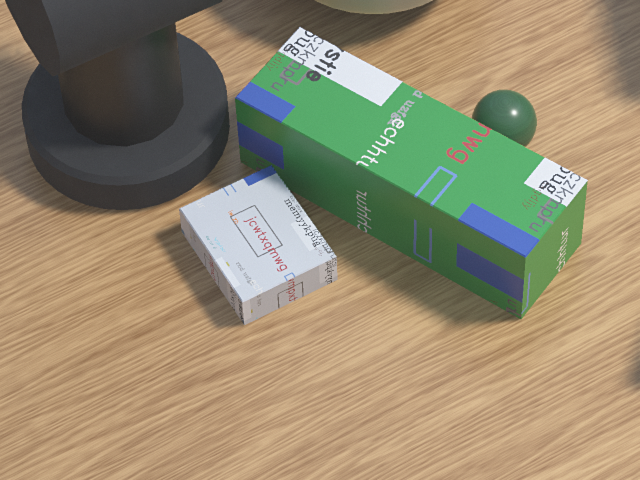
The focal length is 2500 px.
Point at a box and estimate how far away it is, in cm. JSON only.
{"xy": [412, 171], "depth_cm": 154.8}
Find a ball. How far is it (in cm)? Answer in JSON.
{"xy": [507, 115], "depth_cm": 160.8}
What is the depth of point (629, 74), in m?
1.677
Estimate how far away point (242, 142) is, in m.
1.622
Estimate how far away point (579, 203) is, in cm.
155.1
